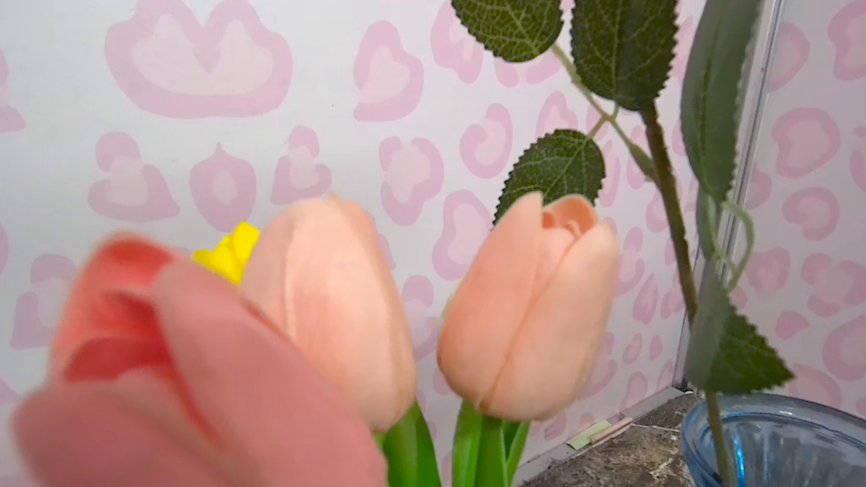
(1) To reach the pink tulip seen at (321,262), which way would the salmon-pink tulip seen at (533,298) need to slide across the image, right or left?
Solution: Left.
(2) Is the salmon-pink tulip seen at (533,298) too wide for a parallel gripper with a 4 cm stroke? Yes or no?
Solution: No.
